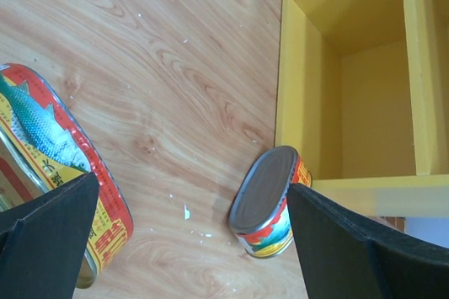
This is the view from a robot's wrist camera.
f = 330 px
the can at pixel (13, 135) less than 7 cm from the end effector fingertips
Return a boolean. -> False
